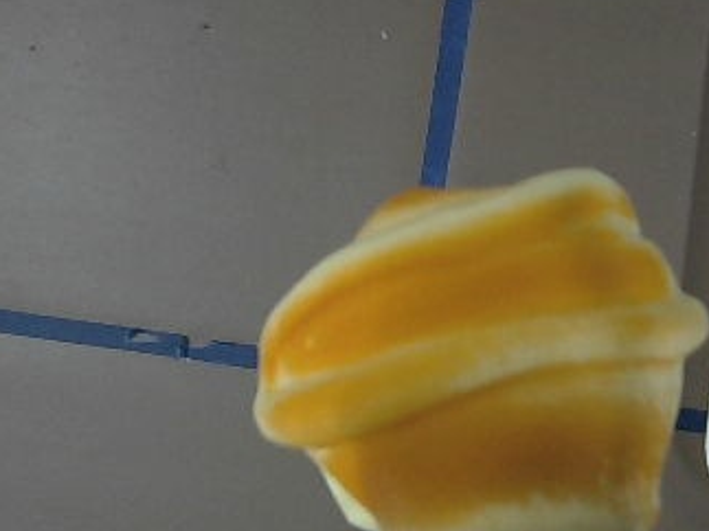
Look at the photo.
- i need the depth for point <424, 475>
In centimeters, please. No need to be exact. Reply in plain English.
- The depth is 13 cm.
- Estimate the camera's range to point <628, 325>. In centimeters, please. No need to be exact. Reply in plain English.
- I'd say 13 cm.
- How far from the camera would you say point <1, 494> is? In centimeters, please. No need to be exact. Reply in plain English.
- Maybe 45 cm.
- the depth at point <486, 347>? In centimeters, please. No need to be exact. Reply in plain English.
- 12 cm from the camera.
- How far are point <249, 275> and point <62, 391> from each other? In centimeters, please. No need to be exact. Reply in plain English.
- About 9 cm apart.
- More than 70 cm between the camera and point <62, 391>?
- No.
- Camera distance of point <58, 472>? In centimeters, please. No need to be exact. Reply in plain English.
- 44 cm, roughly.
